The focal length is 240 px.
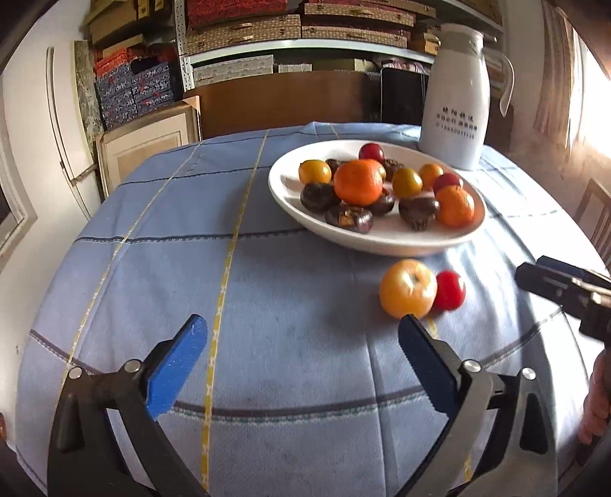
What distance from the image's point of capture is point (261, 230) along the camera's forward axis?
0.236 metres

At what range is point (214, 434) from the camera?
10.2 centimetres

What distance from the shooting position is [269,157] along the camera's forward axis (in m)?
0.382

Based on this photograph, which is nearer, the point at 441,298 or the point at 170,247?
the point at 441,298

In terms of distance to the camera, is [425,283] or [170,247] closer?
[425,283]

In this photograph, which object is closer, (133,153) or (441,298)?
(441,298)

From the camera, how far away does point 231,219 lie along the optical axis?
0.831 feet

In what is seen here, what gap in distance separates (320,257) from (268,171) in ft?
0.645

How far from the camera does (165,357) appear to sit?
0.235ft

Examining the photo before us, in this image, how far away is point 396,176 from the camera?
246 mm

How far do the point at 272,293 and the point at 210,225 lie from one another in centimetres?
12.0

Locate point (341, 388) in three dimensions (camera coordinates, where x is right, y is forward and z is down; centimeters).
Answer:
(2.5, 12.5, 8.3)

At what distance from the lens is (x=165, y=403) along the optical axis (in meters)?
0.063

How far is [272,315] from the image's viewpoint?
6.51 inches

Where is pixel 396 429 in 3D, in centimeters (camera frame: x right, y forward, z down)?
(5.6, 10.1, 10.5)

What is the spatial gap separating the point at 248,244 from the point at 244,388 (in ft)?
0.437

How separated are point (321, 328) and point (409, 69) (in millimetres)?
1357

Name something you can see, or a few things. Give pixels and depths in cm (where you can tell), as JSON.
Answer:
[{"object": "yellow-orange fruit", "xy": [408, 288], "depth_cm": 13.9}, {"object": "tall white thermos jug", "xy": [456, 103], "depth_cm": 28.6}, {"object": "white plate", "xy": [386, 241]}, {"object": "small red fruit", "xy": [450, 289], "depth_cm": 14.5}]
